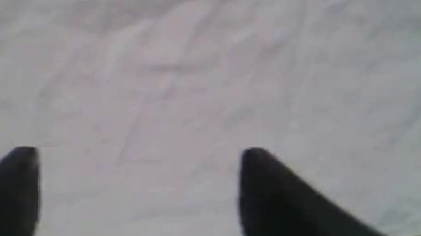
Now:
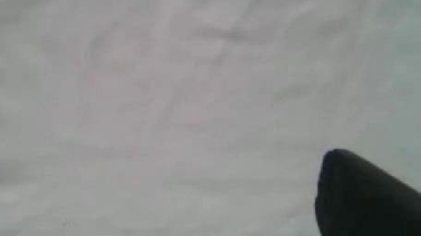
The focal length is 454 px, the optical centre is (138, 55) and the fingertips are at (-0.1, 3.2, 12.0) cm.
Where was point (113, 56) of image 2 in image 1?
[62, 104]
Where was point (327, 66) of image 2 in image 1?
[271, 85]
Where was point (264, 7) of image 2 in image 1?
[206, 37]
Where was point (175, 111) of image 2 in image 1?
[133, 146]
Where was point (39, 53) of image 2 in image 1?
out of view
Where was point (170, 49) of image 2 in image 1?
[118, 89]
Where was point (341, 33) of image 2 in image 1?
[281, 52]
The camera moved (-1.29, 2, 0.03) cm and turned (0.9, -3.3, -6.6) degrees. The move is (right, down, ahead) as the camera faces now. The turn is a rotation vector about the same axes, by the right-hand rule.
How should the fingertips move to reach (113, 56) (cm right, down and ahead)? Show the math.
Same point in image 1: (62, 104)
Lens distortion: small
Corrected for the turn = (62, 104) rotated by (-0.9, 3.3, 6.6) degrees = (83, 103)
Parallax in y = 103 − 56 = 47 px
Pixels from centre = 103 − 55 = 48 px
Depth = (focal length × move down − pixels from centre × move ahead) / parallax = (454 × 2 − 48 × 0.03) / 47 = (908 − 1.44) / 47 = 906.56 / 47 = 19.3 cm
Right of the camera = (x − centre x) × depth / focal length = (113 − 138) × 19.3 / 454 = -1.1 cm
Down from the camera = (y − centre y) × depth / focal length = (56 − 55) × 19.3 / 454 = 0.0 cm
Offset = (right, down, depth) − fingertips = (-1.1, 0.0, 19.3) − (-0.1, 3.2, 12.0) = (-1.0, -3.2, 7.3) cm
Would closing now pinch that exact spot? no
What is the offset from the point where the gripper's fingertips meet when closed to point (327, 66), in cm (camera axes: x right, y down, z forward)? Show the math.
Same point in image 1: (271, 85)
Lens distortion: small
Corrected for the turn = (271, 85) rotated by (-0.9, 3.3, 6.6) degrees = (295, 110)
Parallax in y = 110 − 66 = 44 px
Pixels from centre = 110 − 55 = 55 px
Depth = (focal length × move down − pixels from centre × move ahead) / parallax = (454 × 2 − 55 × 0.03) / 44 = (908 − 1.65) / 44 = 906.35 / 44 = 20.6 cm
Right of the camera = (x − centre x) × depth / focal length = (327 − 138) × 20.6 / 454 = 8.6 cm
Down from the camera = (y − centre y) × depth / focal length = (66 − 55) × 20.6 / 454 = 0.5 cm
Offset = (right, down, depth) − fingertips = (8.6, 0.5, 20.6) − (-0.1, 3.2, 12.0) = (8.7, -2.7, 8.6) cm
Would closing now pinch that exact spot? no
